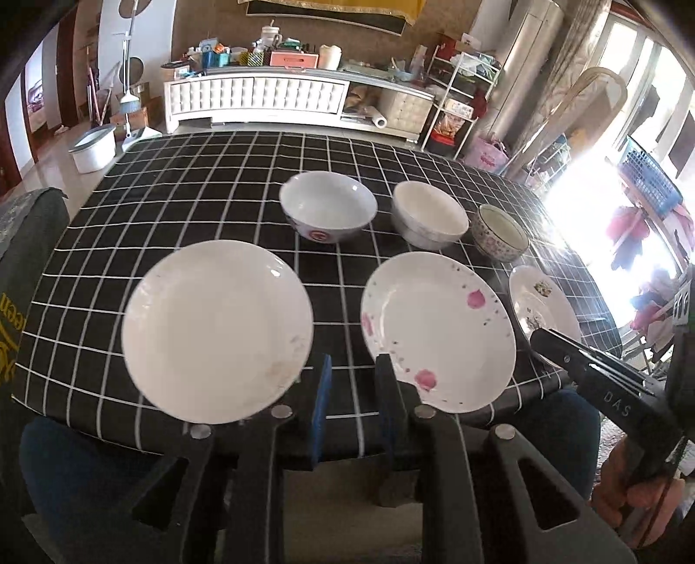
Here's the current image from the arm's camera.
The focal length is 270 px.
Looking at this photo, what's the depth of the speckled bowl located at (500, 232)? Answer in a sentence. Write NOT_FOUND for anything that's not in the picture.
The picture puts the speckled bowl located at (500, 232) at a depth of 373 mm.

Give me the depth of the spot at (484, 234). Answer in a sentence.
The camera sees the spot at (484, 234) at a depth of 359 mm.

Any black checked tablecloth in view?
Yes.

Find a deep patterned plate. Give the pixel, then the depth in millimetres. Write NOT_FOUND for anything that's not in the picture.
(543, 304), 363 mm

